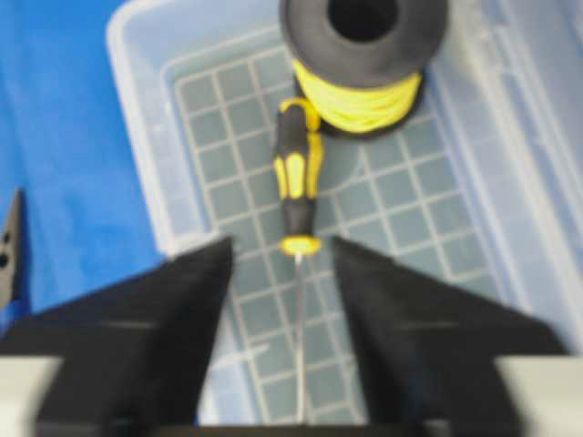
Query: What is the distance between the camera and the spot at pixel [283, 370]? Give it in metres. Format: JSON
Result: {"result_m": 0.344}
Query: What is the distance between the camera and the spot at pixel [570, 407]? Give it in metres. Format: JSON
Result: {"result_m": 0.077}
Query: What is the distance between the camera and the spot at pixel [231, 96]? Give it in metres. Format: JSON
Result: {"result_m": 0.377}
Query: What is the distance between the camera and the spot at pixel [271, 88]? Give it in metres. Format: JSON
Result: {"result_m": 0.372}
